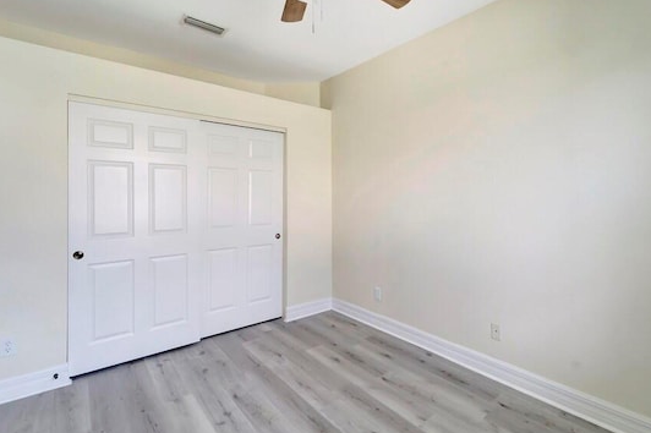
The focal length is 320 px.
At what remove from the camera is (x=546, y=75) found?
1998mm

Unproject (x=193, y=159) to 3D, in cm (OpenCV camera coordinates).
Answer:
(-120, -53, 304)

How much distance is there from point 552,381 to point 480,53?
7.86ft

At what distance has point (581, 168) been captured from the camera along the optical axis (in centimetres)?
188

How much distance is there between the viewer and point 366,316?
11.4 feet

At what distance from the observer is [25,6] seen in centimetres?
250

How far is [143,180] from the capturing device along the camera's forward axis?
2807 millimetres

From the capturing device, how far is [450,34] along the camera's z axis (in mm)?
2527

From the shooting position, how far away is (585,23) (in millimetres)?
1803

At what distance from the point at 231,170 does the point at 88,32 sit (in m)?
1.64

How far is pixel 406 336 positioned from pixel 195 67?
142 inches

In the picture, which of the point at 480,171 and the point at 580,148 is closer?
the point at 580,148

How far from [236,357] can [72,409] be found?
3.44 ft

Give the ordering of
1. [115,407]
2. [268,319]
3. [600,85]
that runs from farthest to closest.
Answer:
[268,319], [115,407], [600,85]

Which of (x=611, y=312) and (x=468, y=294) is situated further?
(x=468, y=294)

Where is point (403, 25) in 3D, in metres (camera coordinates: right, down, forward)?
(0.66, -1.61, 2.57)

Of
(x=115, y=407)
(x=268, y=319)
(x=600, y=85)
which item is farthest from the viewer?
(x=268, y=319)

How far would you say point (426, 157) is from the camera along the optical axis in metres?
2.80

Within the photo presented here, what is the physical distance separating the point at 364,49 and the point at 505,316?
266cm

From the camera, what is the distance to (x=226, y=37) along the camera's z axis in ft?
9.33

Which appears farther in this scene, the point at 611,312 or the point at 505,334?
the point at 505,334

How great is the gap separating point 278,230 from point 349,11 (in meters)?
2.26

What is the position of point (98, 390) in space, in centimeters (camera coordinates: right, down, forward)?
(-157, 121, 244)
